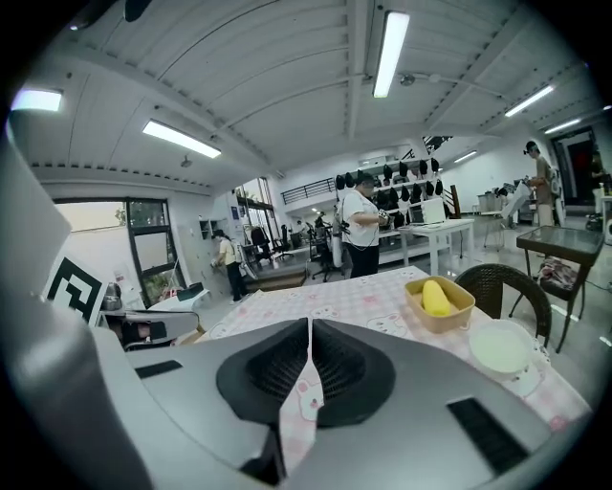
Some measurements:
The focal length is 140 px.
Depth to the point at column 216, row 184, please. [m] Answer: 3.33 m
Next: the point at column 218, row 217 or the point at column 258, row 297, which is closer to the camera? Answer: the point at column 258, row 297
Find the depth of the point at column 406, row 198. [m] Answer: 2.17 m
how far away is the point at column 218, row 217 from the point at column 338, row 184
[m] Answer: 3.24 m
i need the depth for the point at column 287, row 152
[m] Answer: 3.03 m
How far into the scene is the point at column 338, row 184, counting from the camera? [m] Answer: 2.36 m
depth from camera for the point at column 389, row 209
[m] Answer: 2.34 m
